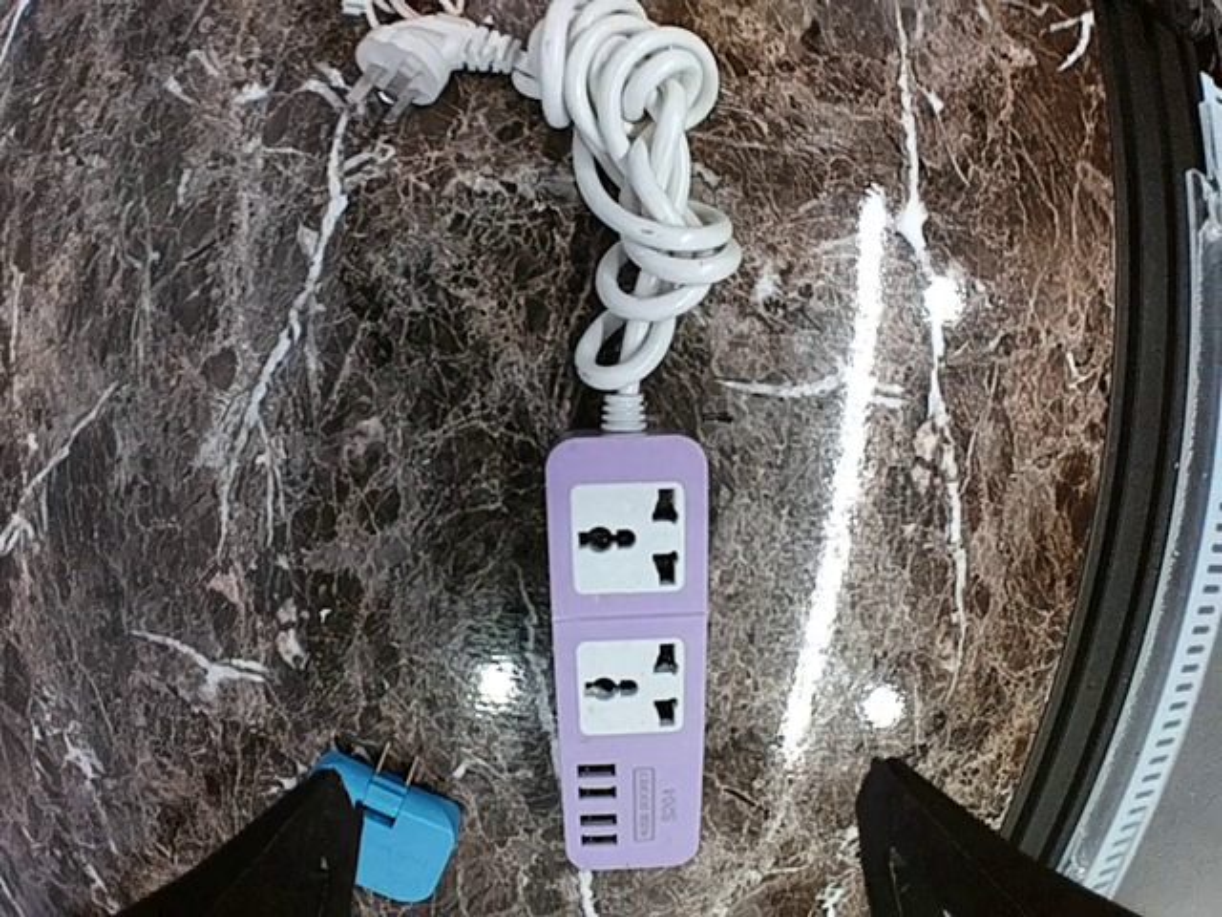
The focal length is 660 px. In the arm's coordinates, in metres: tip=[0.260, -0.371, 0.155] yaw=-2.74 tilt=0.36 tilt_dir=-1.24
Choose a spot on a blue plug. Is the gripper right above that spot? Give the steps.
Blue plug: at (413, 826)
Spot straight below the gripper: (598, 616)
Offset right in the picture ~ -0.073 m
Offset up in the picture ~ -0.094 m
Picture right, in the arm's axes = (cos(yaw), sin(yaw)) = (cos(-2.74), sin(-2.74)) = (-0.920, -0.391)
Picture up, in the arm's axes = (-sin(yaw), cos(yaw)) = (0.391, -0.920)
Move = offset right * picture right + offset up * picture up = -0.073 * (-0.920, -0.391) + (-0.094) * (0.391, -0.920) = (0.030, 0.115) m
Goal = tip + move = (0.260, -0.371) + (0.030, 0.115) = (0.290, -0.256) m
Distance to move = sqrt(0.030**2 + 0.115**2) = 0.119 m
Lined up (within 0.02 m)? 0.119 >= 0.02, so no
